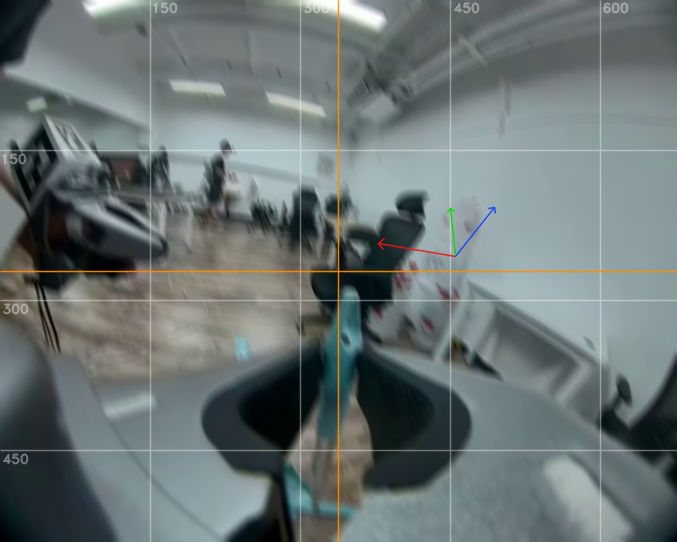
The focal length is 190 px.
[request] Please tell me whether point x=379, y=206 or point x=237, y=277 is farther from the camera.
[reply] It's point x=379, y=206.
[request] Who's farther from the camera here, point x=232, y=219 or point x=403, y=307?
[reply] Point x=232, y=219, it's more distant.
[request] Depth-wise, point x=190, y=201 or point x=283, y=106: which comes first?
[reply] It looks like point x=190, y=201 is nearer.
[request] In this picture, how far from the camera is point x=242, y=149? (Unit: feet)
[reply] Looks like 13.0 ft.
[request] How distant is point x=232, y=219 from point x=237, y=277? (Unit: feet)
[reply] Straight line: 10.9 ft.
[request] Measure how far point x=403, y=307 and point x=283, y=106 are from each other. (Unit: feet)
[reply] Approximately 16.7 ft.
